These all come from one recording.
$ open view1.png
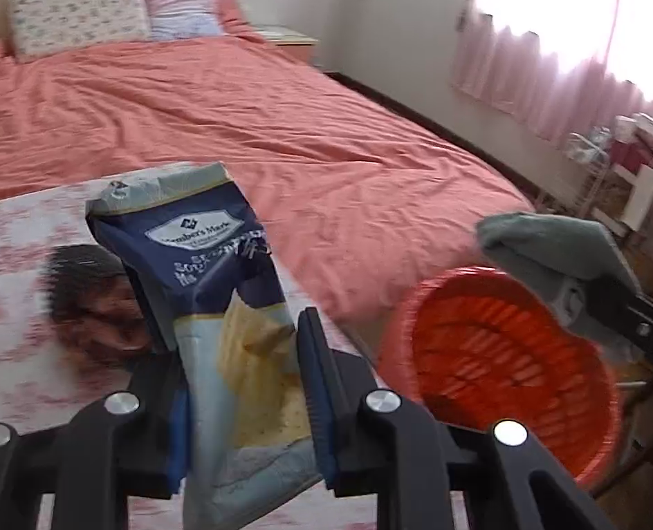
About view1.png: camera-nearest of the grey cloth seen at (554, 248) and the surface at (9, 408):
the grey cloth seen at (554, 248)
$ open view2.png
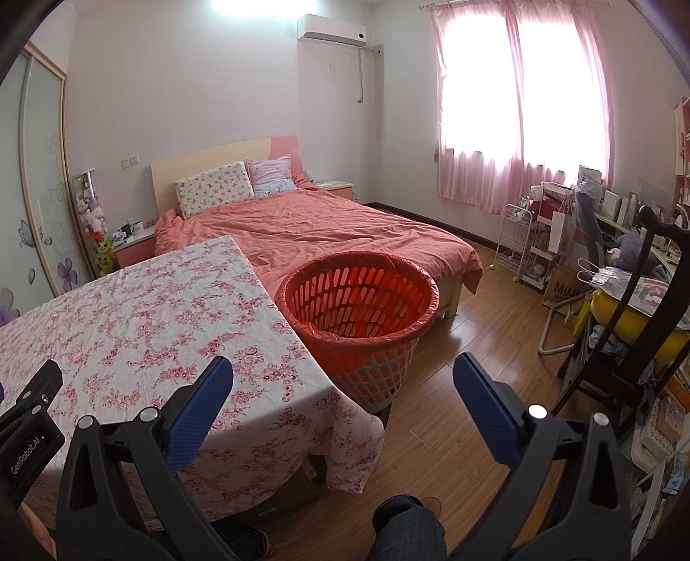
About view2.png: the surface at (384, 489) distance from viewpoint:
69.1 centimeters
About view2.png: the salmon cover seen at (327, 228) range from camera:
146.7 centimeters
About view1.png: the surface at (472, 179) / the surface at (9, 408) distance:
125.0 centimeters
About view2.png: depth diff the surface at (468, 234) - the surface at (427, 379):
138.7 centimeters
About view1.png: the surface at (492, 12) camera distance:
208.7 centimeters
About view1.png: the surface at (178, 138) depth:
107.4 centimeters
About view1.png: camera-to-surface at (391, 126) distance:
144.2 centimeters
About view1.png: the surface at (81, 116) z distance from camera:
105.2 centimeters
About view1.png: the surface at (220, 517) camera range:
8.9 centimeters
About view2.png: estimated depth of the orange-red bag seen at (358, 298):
60.6 centimeters
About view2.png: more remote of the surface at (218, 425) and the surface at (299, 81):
the surface at (299, 81)
